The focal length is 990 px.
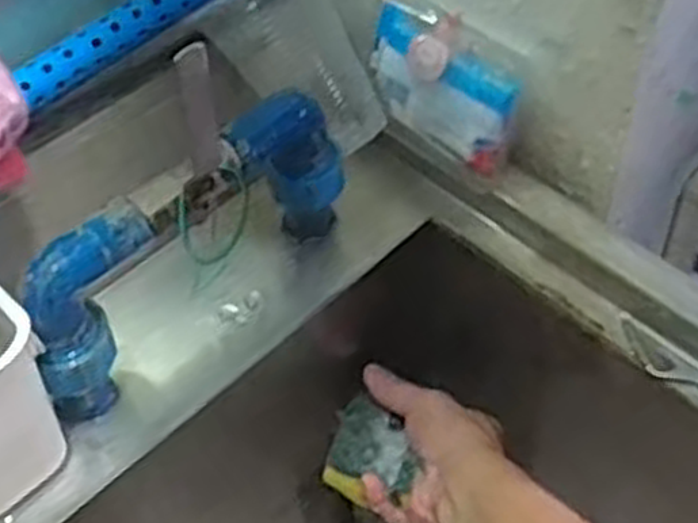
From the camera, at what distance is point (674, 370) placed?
1.777ft

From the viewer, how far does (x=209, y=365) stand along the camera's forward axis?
56.2 centimetres

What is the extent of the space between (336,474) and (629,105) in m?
0.287

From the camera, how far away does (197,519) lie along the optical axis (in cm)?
88.0

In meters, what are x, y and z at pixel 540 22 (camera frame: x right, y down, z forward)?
(0.109, -0.135, 0.544)

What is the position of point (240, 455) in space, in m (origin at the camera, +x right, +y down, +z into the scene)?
(-0.094, 0.169, 0.907)

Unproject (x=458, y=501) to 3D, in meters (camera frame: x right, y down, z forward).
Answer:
(0.061, 0.129, 0.552)

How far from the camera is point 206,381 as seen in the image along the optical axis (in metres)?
0.560

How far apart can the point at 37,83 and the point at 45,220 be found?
0.077 metres

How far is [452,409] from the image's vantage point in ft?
2.009

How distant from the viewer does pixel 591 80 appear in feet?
1.776

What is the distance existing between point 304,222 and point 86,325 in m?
0.167

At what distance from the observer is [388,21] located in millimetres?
601

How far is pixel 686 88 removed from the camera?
0.592m

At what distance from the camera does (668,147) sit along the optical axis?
2.149ft
